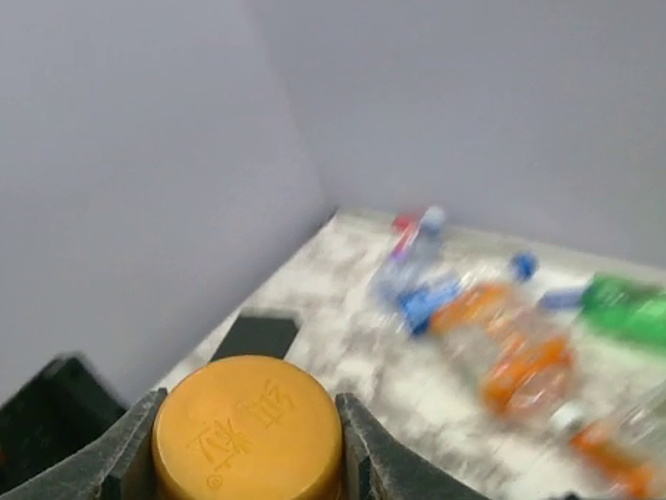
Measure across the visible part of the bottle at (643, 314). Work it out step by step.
Real size ~ 6.1 cm
Opposite edges: (637, 341), (650, 284)
Apparent size = sqrt((650 - 637)**2 + (341 - 284)**2) = 58 px
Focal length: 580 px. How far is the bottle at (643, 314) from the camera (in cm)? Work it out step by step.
Distance = focal length * real size / apparent size = 580 * 6.1 / 58 = 61.0 cm
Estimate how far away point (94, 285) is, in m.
0.820
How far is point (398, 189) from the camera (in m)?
0.891
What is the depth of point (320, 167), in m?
0.993
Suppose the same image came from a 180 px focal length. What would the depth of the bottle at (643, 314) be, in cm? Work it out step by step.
Distance = focal length * real size / apparent size = 180 * 6.1 / 58 = 18.9 cm
